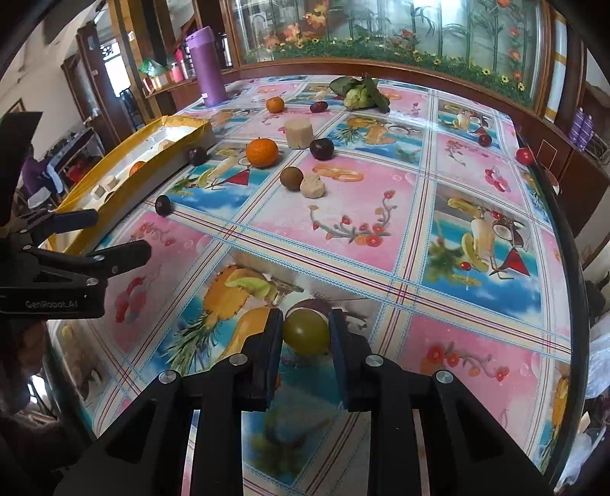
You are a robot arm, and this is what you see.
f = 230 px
Edge to edge, the beige chunk located at <312, 186> spans 0.8 in.
The estimated depth of the orange located at <261, 150> from the camera is 8.8 in.
Between the purple bottle located at <208, 83> and the beige chunk located at <312, 186>, the lens is nearest to the beige chunk.
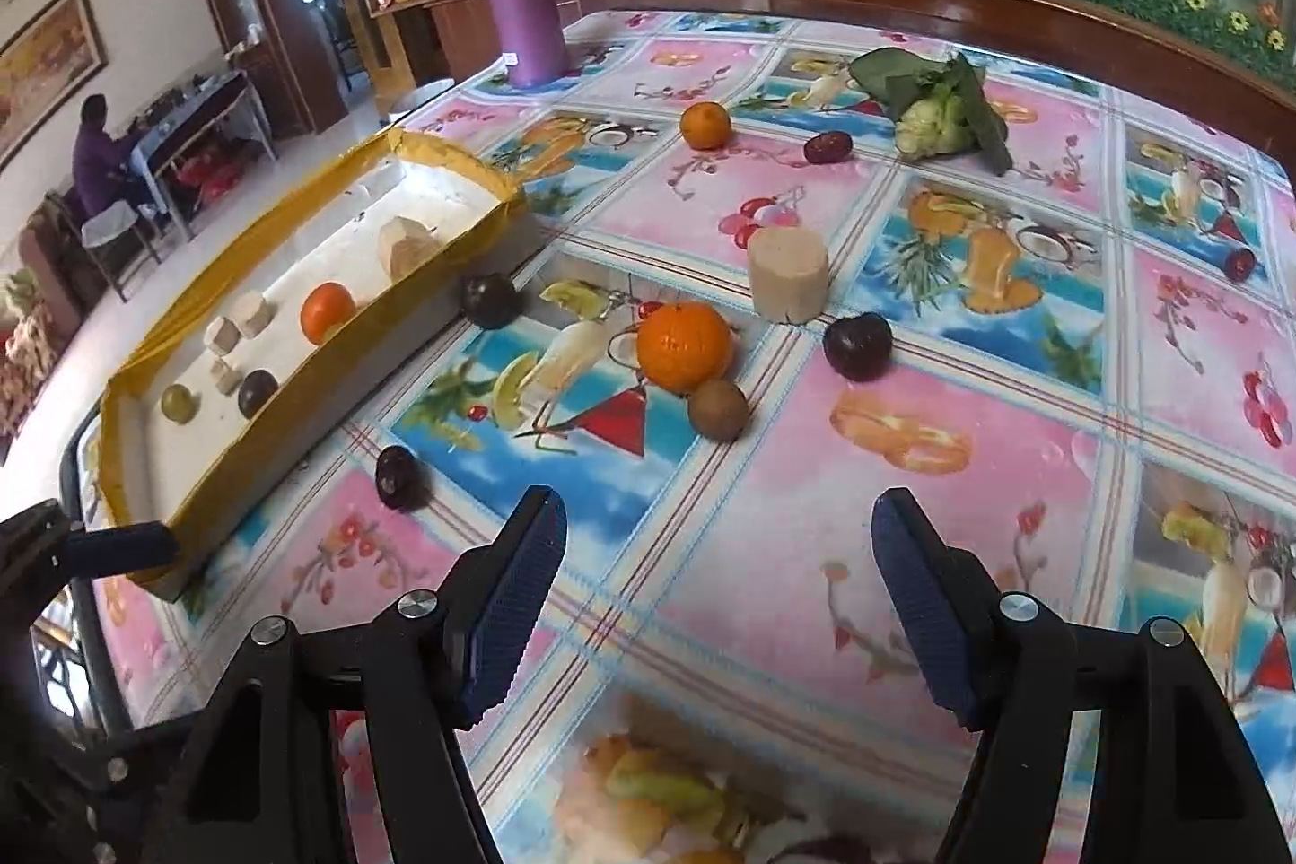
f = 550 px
Edge to edge, the orange located at <685, 340> spans 1.4 in.
The estimated depth of the beige chunk located at <785, 264> from the camera is 8.3 in.
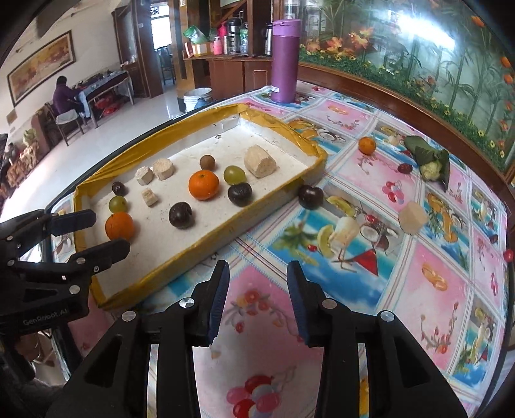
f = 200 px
The estimated depth of the purple bottle from the camera is 15.0 in.
